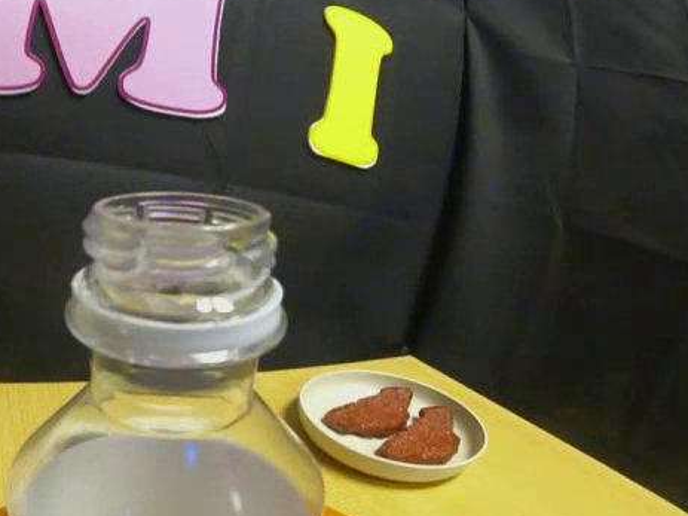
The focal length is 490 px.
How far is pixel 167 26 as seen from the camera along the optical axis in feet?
1.636

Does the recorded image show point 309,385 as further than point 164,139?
No

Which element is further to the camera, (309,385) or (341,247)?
(341,247)

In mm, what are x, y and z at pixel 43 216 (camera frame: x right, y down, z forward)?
(-308, -56, 437)

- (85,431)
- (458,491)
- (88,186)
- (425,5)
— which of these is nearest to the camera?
(85,431)

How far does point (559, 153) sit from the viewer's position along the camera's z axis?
952 mm

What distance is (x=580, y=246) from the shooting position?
93.4cm

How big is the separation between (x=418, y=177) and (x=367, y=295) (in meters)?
0.277

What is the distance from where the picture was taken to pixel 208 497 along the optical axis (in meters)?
0.072

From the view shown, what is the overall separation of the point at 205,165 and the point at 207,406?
545mm

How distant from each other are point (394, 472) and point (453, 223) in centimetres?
76.7

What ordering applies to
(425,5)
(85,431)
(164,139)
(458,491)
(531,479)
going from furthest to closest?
(425,5) → (164,139) → (531,479) → (458,491) → (85,431)

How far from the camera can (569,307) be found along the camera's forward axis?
0.943m

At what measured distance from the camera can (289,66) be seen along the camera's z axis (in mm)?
649

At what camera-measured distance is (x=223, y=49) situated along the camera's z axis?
1.854 feet

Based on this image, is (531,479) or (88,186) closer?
(531,479)

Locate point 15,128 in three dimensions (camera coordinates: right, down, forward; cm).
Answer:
(-31.7, -16.2, 39.6)

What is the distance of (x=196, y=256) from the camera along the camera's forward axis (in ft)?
0.231

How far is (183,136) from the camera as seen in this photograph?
0.545 meters

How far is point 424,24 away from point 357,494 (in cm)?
94.2

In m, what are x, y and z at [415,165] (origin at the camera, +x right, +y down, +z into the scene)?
(0.145, -0.199, 0.920)

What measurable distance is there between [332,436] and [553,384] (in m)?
0.750

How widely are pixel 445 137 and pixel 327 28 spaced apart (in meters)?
0.390
